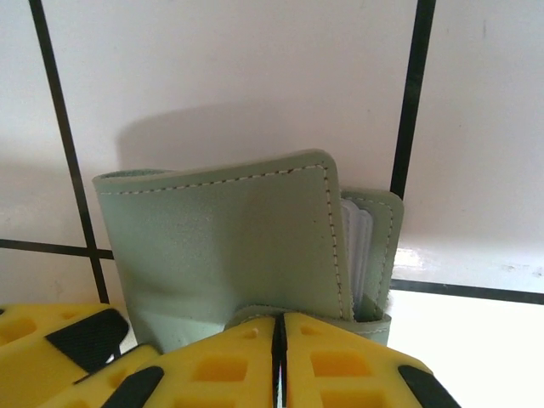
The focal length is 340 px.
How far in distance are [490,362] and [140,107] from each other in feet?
0.44

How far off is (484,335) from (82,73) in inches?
5.68

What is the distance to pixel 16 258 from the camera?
0.13 meters

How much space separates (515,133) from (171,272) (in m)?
0.10

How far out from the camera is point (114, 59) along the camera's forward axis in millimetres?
91

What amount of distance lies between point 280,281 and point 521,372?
0.288 feet

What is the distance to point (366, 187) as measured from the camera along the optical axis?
0.09m

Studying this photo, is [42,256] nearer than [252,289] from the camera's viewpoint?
No

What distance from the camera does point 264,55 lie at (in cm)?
8.4

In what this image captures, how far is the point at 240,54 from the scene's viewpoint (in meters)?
0.09

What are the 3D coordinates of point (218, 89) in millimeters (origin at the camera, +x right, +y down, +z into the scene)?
(-14, -32, 90)

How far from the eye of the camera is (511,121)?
81 millimetres

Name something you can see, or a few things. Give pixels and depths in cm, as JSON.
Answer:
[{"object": "card holder", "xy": [221, 246], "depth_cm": 8.8}]

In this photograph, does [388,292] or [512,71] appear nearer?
[512,71]

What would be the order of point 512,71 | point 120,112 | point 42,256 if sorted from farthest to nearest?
point 42,256 > point 120,112 > point 512,71

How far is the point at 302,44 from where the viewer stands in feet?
0.27

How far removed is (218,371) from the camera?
7.1 centimetres

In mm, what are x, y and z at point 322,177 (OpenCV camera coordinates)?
(12, -7, 78)
